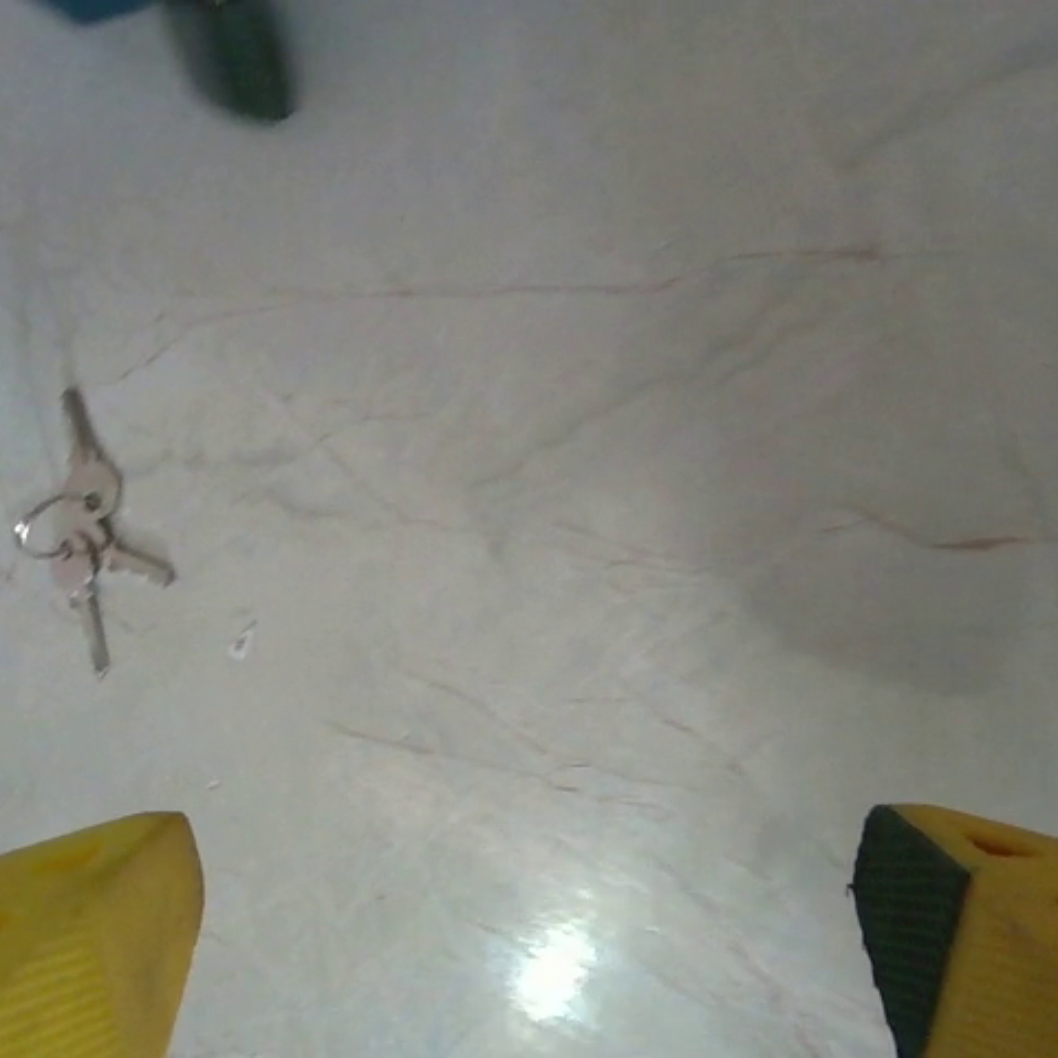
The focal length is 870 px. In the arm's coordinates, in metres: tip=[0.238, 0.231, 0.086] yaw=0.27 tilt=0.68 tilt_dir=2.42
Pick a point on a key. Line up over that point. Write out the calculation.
Key: at (87, 530)
Going straight down, the gripper lands at: (693, 754)
Gap right in the picture ≈ -0.164 m
Gap up in the picture ≈ 0.052 m
Picture right, in the arm's axes = (cos(yaw), sin(yaw)) = (cos(0.27), sin(0.27)) = (0.964, 0.267)
Picture up, in the arm's axes = (-sin(yaw), cos(yaw)) = (-0.267, 0.964)
Move = gap right × picture right + gap up × picture up = -0.164 × (0.964, 0.267) + 0.052 × (-0.267, 0.964) = (-0.172, 0.006) m
Target = tip + move = (0.238, 0.231) + (-0.172, 0.006) = (0.066, 0.237) m
Length of the move = √((-0.172)² + 0.006²) = 0.172 m
Lined up before moving (within 0.02 m)? 0.172 ≥ 0.02, so no
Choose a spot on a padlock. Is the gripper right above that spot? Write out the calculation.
Padlock: at (236, 56)
Going straight down, the gripper lands at: (693, 754)
Gap right in the picture ≈ -0.097 m
Gap up in the picture ≈ 0.157 m
Picture right, in the arm's axes = (cos(yaw), sin(yaw)) = (cos(0.27), sin(0.27)) = (0.964, 0.267)
Picture up, in the arm's axes = (-sin(yaw), cos(yaw)) = (-0.267, 0.964)
Move = gap right × picture right + gap up × picture up = -0.097 × (0.964, 0.267) + 0.157 × (-0.267, 0.964) = (-0.135, 0.125) m
Target = tip + move = (0.238, 0.231) + (-0.135, 0.125) = (0.103, 0.356) m
Length of the move = √((-0.135)² + 0.125²) = 0.184 m
Lined up (within 0.02 m)? 0.184 ≥ 0.02, so no
